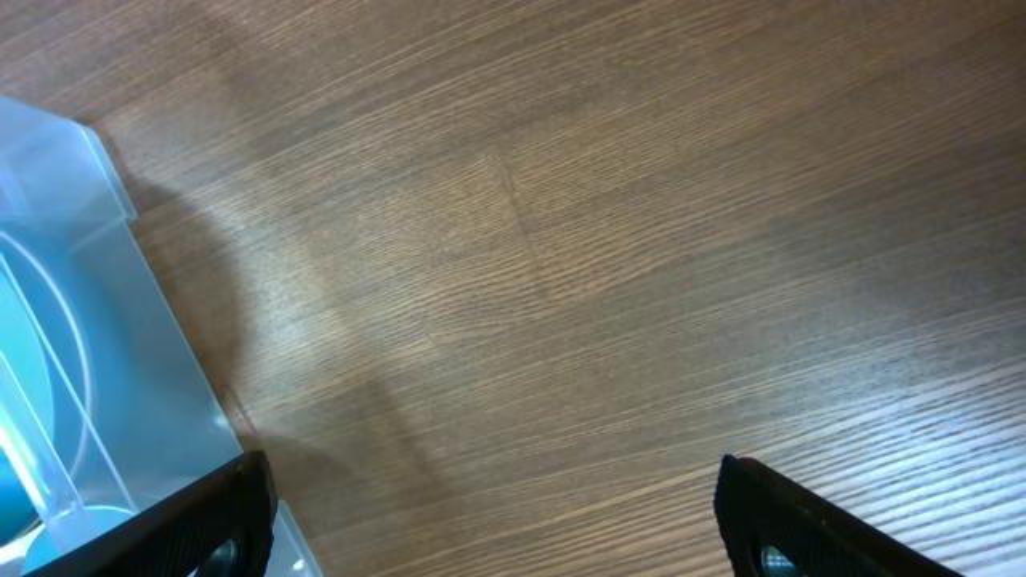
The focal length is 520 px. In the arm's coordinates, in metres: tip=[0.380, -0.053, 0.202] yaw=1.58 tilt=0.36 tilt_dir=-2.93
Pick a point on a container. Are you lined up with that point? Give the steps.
Container: at (64, 321)
Where the gripper would land: (537, 317)
Gap right in the picture: about -0.240 m
Gap up in the picture: about 0.002 m
Picture right, in the arm's axes = (cos(yaw), sin(yaw)) = (cos(1.58), sin(1.58)) = (-0.009, 1.000)
Picture up, in the arm's axes = (-sin(yaw), cos(yaw)) = (-1.000, -0.009)
Move = gap right * picture right + gap up * picture up = -0.240 * (-0.009, 1.000) + 0.002 * (-1.000, -0.009) = (0.000, -0.240) m
Target = tip + move = (0.380, -0.053) + (0.000, -0.240) = (0.380, -0.293) m
Length of the move = sqrt(0.000^2 + (-0.240)^2) = 0.240 m
Lined up (within 0.02 m)? 0.240 >= 0.02, so no
